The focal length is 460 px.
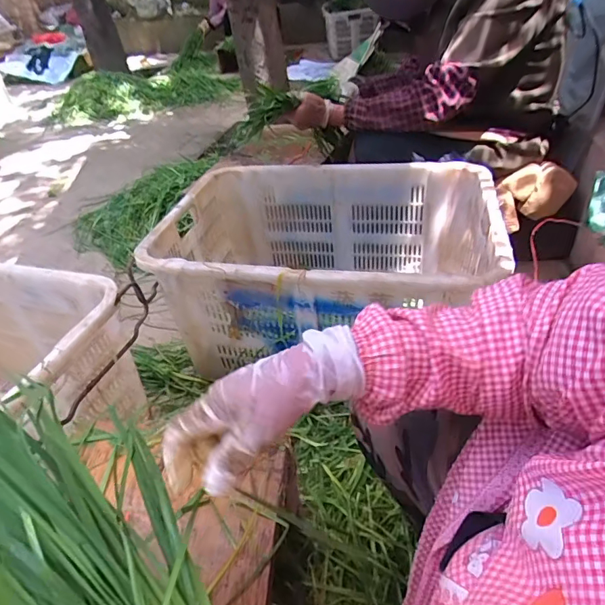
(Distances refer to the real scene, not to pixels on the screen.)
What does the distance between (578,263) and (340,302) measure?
2.519 feet

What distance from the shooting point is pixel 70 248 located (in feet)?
5.105

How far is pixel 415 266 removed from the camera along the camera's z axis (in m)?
1.179

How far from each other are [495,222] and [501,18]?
17.80 inches

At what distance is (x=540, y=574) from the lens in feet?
0.885

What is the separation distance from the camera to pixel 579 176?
42.89 inches

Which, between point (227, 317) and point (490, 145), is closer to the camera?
point (227, 317)

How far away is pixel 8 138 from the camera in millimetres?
2404

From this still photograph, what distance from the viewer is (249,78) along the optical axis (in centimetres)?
189.8

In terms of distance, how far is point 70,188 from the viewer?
194.3 centimetres

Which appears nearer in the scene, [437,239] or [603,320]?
[603,320]

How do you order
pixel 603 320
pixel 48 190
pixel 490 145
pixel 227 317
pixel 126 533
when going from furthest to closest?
pixel 48 190, pixel 490 145, pixel 227 317, pixel 126 533, pixel 603 320

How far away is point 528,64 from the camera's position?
100.2 cm

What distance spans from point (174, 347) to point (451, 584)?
0.889m

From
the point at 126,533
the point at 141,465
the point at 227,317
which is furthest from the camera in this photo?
the point at 227,317

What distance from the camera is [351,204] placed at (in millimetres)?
1082

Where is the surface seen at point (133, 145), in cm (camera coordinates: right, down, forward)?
(-80.9, -75.3, 218.6)

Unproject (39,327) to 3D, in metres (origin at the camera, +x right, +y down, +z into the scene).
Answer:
(-0.539, 0.052, 0.936)

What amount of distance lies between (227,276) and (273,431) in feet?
1.599

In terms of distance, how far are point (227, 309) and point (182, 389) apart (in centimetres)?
26.5

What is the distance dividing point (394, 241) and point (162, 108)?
1985 millimetres

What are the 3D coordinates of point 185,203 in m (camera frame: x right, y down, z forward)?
(-0.256, -0.216, 0.996)

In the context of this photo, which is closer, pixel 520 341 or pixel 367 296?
pixel 520 341
